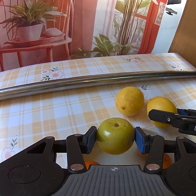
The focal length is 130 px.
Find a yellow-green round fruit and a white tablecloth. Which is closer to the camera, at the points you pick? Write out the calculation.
Yellow-green round fruit: pixel (115, 135), depth ≈ 12.5 cm
White tablecloth: pixel (31, 119), depth ≈ 21.1 cm
Depths: 12.5 < 21.1
Closer: yellow-green round fruit
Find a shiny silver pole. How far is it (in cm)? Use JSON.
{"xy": [99, 80], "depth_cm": 28.9}
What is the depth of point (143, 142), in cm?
10.7
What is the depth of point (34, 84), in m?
0.24
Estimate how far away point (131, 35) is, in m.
0.66
